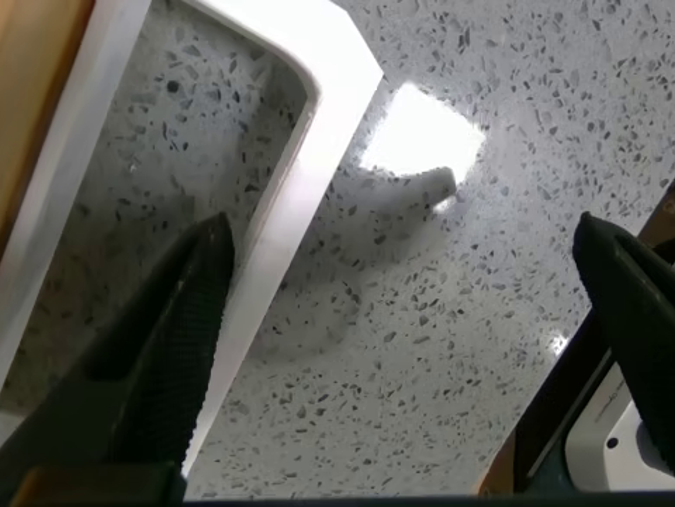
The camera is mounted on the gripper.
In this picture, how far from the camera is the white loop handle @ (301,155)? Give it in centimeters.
Close to 11.1 cm.
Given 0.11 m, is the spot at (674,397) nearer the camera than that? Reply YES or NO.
YES
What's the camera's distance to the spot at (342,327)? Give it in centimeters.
It's roughly 16.3 cm from the lens.
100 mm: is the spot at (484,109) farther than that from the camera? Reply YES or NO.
YES
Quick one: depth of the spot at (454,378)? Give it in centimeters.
That's 18.1 cm.
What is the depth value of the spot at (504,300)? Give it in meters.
Roughly 0.174 m from the viewpoint.
